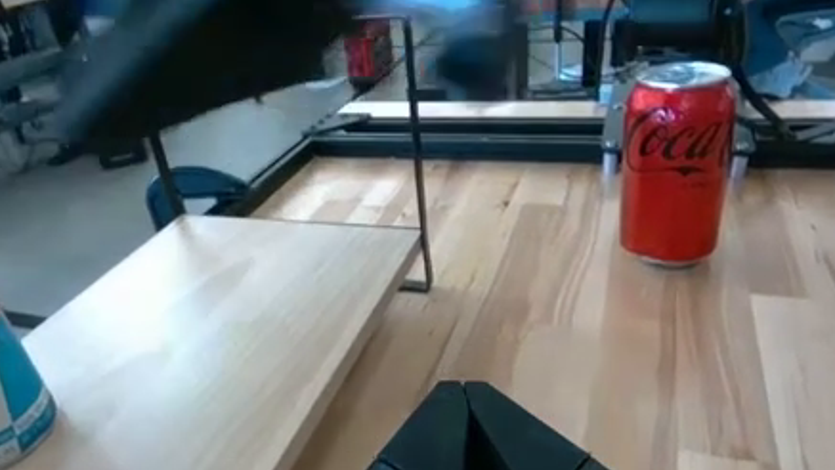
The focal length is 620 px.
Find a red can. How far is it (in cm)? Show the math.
Position in the image: (683, 98)
Edge pixels: (671, 266), (683, 64)
Size in pixels = sqrt((683 - 671)^2 + (266 - 64)^2) = 202 px
Physical size: about 12.8 cm
Distance = focal length * physical size / size in pixels = 620 * 12.8 / 202 = 39.3 cm
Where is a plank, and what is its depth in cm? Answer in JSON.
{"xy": [195, 363], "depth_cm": 31.9}
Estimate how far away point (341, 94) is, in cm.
385.5
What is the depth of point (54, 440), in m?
0.282
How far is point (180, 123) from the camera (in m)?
0.183
